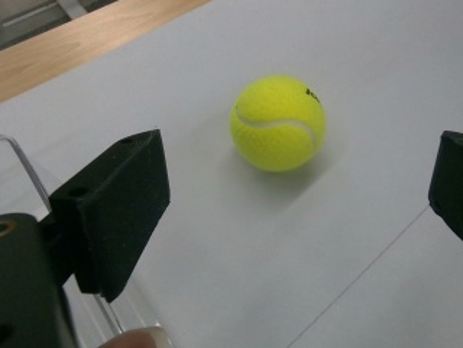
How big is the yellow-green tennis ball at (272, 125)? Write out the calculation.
Actual size ≈ 6.1 cm
Endpoints: (235, 144), (319, 102)
Size in the image = √((319 − 235)² + (144 − 102)²) = 94 px
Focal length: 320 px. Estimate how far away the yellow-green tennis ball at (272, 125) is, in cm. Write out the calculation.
Depth = focal length × actual size / size in the image = 320 × 6.1 / 94 = 20.8 cm
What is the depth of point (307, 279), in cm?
20.4
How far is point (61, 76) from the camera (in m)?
0.28
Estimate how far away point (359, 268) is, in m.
0.21
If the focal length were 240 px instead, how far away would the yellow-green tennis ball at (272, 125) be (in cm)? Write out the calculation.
Depth = focal length × actual size / size in the image = 240 × 6.1 / 94 = 15.6 cm
